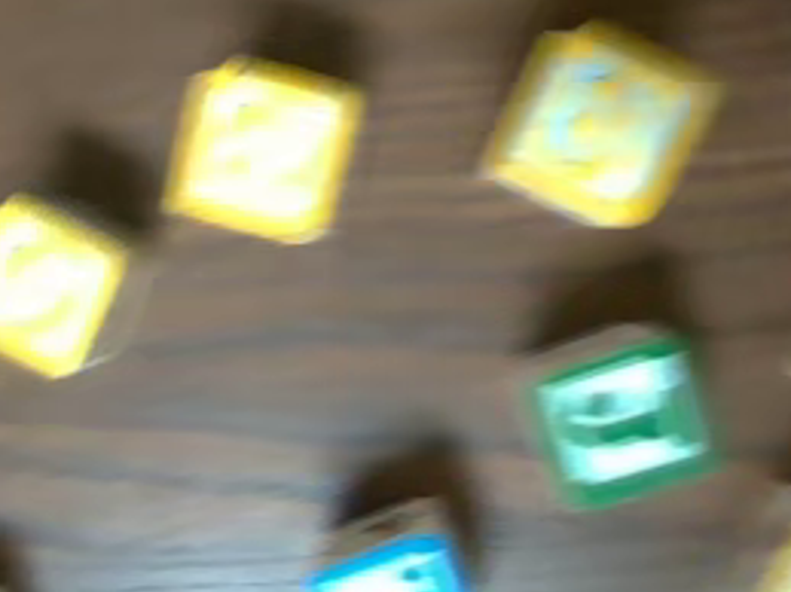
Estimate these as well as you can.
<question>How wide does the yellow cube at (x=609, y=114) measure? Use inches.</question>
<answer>1.4 inches</answer>
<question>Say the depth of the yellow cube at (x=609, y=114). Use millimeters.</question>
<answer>193 millimeters</answer>
